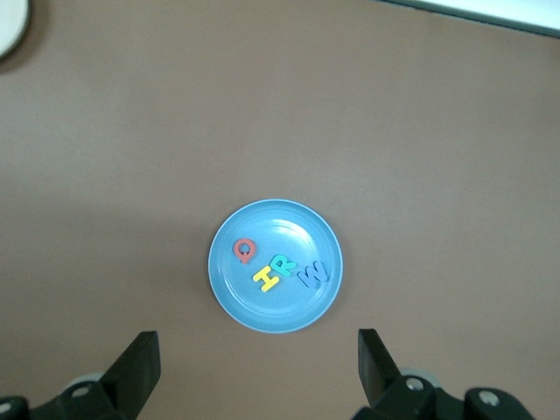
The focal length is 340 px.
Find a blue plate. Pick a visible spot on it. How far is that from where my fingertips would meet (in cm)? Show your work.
Where the fingertips would meet: at (259, 334), depth ~ 16.4 cm
Blue plate: at (275, 260), depth ~ 51.0 cm
Ahead = object depth - fingertip depth = 51.0 - 16.4 = 34.6 cm
Right of the fingertips ~ 0.0 cm
Down from the fingertips ~ 1.4 cm
Straight-line distance = sqrt(ahead**2 + right**2 + down**2) = sqrt(34.6**2 + 0.0**2 + 1.4**2) = 34.6 cm
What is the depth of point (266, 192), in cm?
51.8
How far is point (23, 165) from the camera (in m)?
0.523
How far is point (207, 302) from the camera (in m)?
0.519
